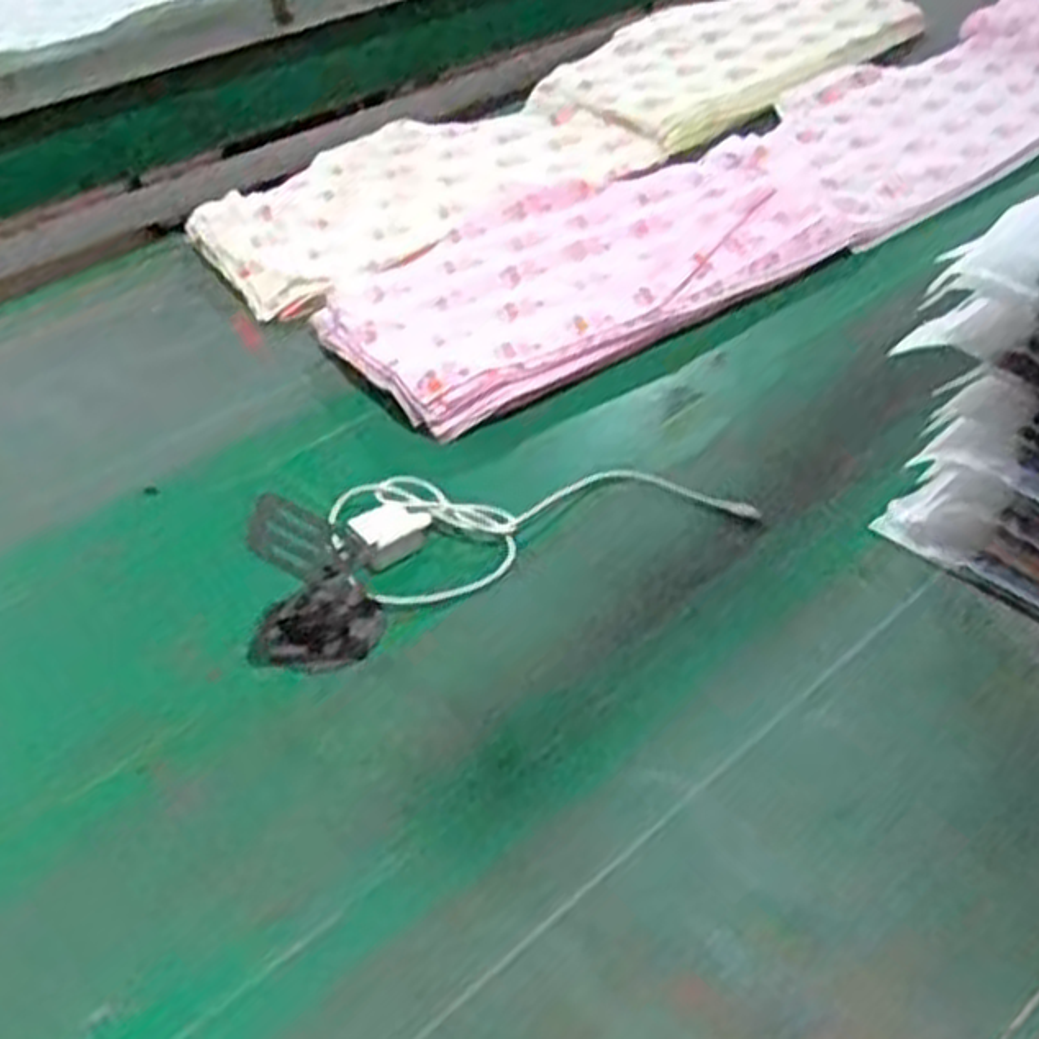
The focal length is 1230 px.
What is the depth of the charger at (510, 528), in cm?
90.6
